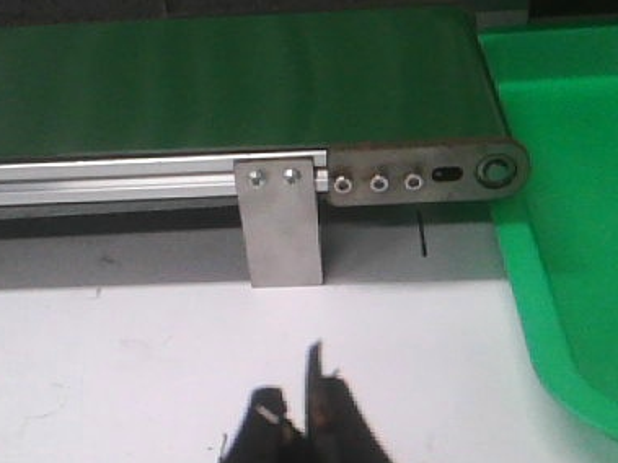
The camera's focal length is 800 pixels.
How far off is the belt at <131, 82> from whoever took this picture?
Maybe 392 mm.
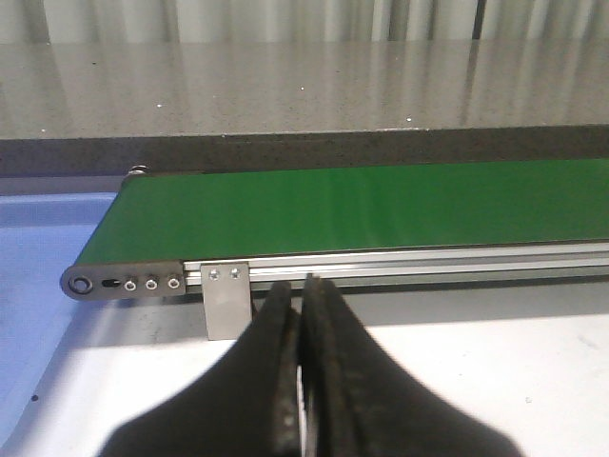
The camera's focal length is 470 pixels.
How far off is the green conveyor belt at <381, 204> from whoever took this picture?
Maybe 396 mm.
